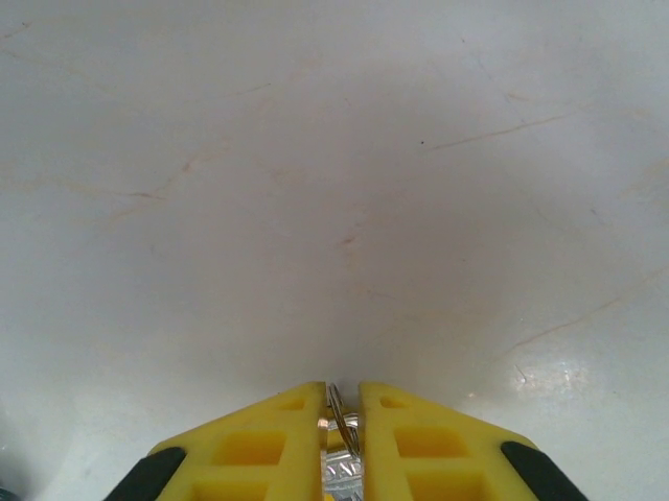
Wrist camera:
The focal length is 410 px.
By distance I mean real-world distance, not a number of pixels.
Pixel (107, 149) and pixel (249, 42) sit about 4.4 centimetres from each other.
The distance between the lens and pixel (385, 204) is 9.2 centimetres.
Judging by eye, pixel (249, 42) is 8.9 centimetres from the camera.
A straight line from pixel (218, 65) to pixel (629, 471) would be 13.3 centimetres long.
The camera sees pixel (183, 180) at a depth of 9.9 centimetres.
The z-distance from the camera to pixel (218, 65) is 9.1 centimetres.
